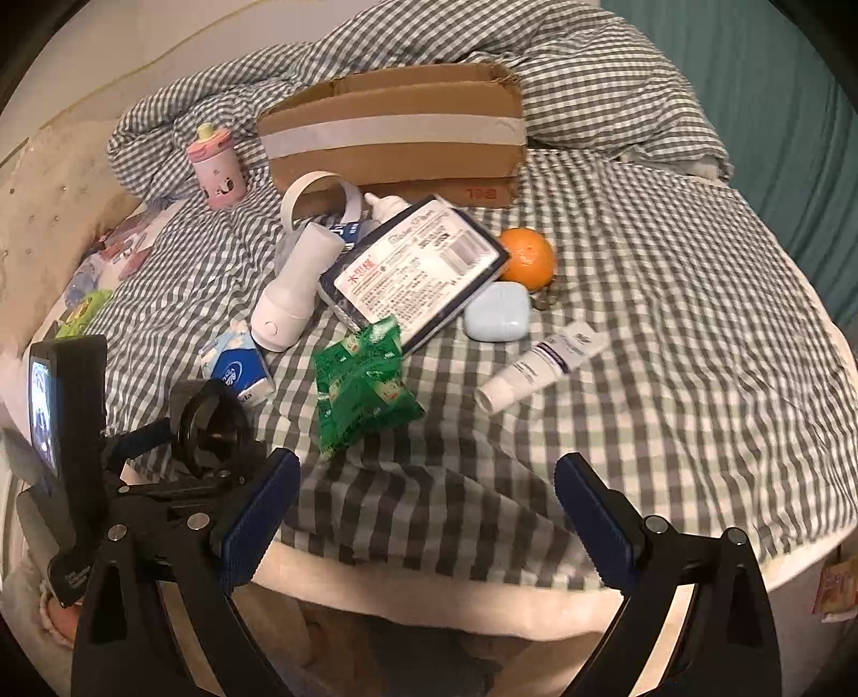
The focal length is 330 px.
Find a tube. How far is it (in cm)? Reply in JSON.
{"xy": [542, 365], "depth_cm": 20.5}
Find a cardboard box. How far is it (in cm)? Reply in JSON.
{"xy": [397, 134], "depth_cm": 25.9}
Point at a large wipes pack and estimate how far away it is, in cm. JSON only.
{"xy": [419, 269], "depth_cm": 21.6}
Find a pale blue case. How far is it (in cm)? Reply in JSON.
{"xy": [496, 318], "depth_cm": 22.2}
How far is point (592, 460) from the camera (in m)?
0.17
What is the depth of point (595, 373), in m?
0.20
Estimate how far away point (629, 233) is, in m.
0.28
